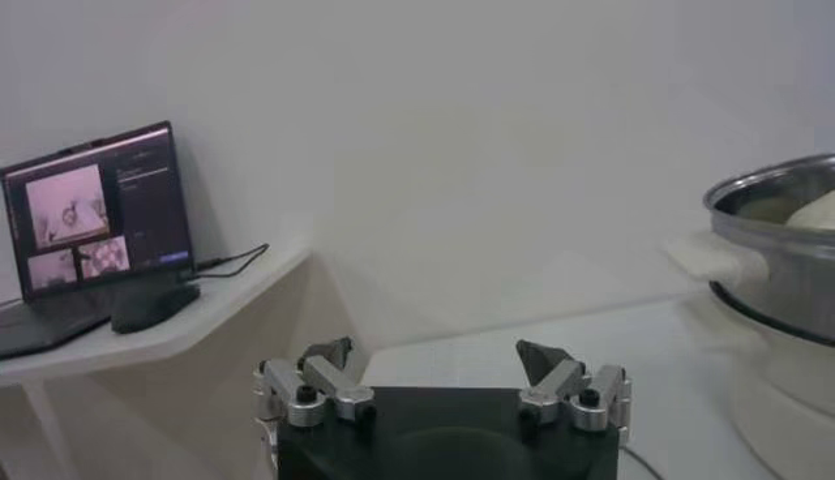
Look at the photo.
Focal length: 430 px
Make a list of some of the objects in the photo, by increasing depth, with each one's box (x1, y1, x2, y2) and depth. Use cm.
1. white electric steamer pot: [665, 154, 835, 480], 28.8 cm
2. black laptop: [0, 121, 193, 357], 74.0 cm

